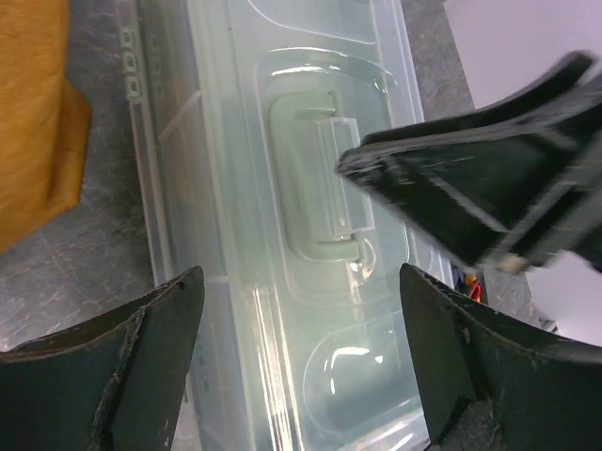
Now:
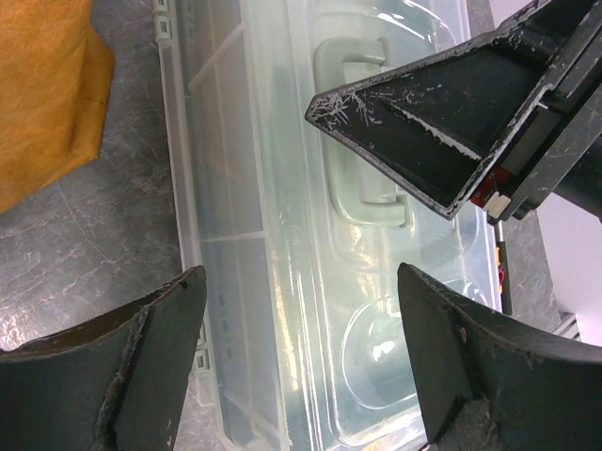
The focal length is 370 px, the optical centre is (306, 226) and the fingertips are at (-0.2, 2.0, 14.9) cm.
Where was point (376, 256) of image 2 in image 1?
[336, 291]
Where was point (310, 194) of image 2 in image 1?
[266, 240]
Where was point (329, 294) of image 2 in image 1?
[289, 331]
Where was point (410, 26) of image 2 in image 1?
[357, 77]
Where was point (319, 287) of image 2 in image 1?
[278, 325]
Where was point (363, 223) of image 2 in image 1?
[319, 261]
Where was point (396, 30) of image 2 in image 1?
[344, 82]
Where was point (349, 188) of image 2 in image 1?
[304, 230]
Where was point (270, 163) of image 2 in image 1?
[229, 214]
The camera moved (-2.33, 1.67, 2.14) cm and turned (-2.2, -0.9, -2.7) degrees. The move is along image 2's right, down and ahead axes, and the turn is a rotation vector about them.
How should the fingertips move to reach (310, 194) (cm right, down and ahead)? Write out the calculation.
In image 1: (266, 240)
Lens distortion: small
With the camera's turn undone = (266, 240) rotated by (2.2, 0.9, 2.7) degrees = (272, 224)
Parallax in x = 272 − 310 = -38 px
Pixels from centre = 272 − 306 = -34 px
Depth = (focal length × move right − pixels from centre × move ahead) ÷ parallax = (370 × (-2.33) − (-34) × 2.14) ÷ (-38) = (-862.1 − (-72.76)) ÷ (-38) = -789.34 ÷ (-38) = 20.8 cm
Right of the camera = (x − centre x) × depth ÷ focal length = (310 − 306) × 20.8 ÷ 370 = 0.2 cm
Down from the camera = (y − centre y) × depth ÷ focal length = (194 − 226) × 20.8 ÷ 370 = -1.8 cm
From the fingertips = (right, down, depth) − fingertips = (0.2, -1.8, 20.8) − (-0.2, 2.0, 14.9) = (0.4, -3.8, 5.9) cm
If I closed now, would that point be between the fingertips? no
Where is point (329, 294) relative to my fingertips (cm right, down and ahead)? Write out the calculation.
In image 1: (289, 331)
Lens distortion: small
With the camera's turn undone = (289, 331) rotated by (2.2, 0.9, 2.7) degrees = (290, 315)
Parallax in x = 290 − 329 = -39 px
Pixels from centre = 290 − 306 = -16 px
Depth = (focal length × move right − pixels from centre × move ahead) ÷ parallax = (370 × (-2.33) − (-16) × 2.14) ÷ (-39) = (-862.1 − (-34.24)) ÷ (-39) = -827.86 ÷ (-39) = 21.2 cm
Right of the camera = (x − centre x) × depth ÷ focal length = (329 − 306) × 21.2 ÷ 370 = 1.3 cm
Down from the camera = (y − centre y) × depth ÷ focal length = (294 − 226) × 21.2 ÷ 370 = 3.9 cm
From the fingertips = (right, down, depth) − fingertips = (1.3, 3.9, 21.2) − (-0.2, 2.0, 14.9) = (1.5, 1.9, 6.3) cm
If I closed now, would that point be between the fingertips? no
